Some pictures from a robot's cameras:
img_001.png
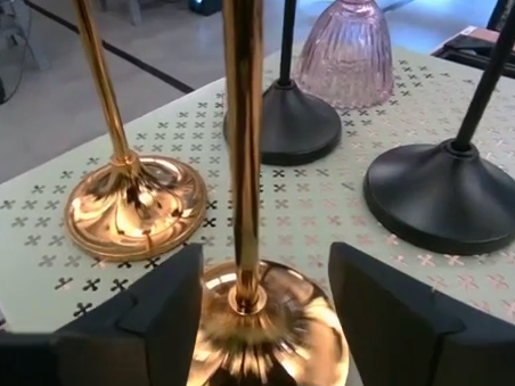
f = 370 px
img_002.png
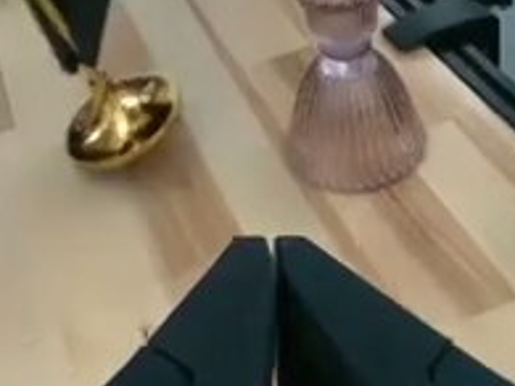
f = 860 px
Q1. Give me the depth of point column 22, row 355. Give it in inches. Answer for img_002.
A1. 14.7 inches

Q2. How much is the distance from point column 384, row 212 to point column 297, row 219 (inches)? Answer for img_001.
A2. 1.6 inches

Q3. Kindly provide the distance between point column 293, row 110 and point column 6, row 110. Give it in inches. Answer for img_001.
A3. 99.3 inches

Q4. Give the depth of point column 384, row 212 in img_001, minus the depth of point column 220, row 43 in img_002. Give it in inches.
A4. -14.4 inches

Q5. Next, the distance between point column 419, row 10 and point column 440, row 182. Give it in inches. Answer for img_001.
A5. 146.5 inches

